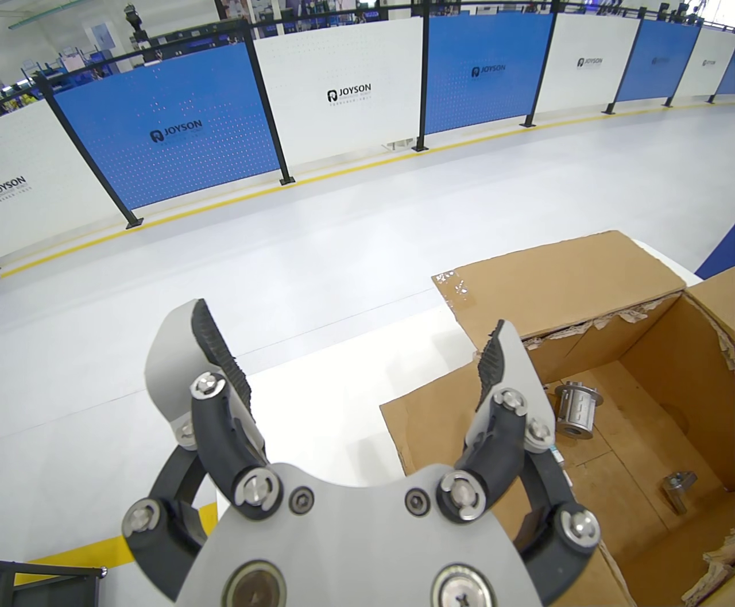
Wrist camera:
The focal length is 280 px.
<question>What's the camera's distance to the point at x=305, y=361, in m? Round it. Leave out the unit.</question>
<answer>0.5</answer>
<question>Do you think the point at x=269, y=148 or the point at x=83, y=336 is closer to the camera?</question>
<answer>point at x=83, y=336</answer>
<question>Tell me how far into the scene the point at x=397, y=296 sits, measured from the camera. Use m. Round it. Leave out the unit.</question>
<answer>1.5</answer>
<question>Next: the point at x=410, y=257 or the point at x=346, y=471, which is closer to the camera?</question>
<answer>point at x=346, y=471</answer>
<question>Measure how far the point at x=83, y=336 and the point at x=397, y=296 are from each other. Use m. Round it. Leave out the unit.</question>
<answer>1.9</answer>
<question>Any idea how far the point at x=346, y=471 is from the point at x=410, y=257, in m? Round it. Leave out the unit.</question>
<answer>1.5</answer>
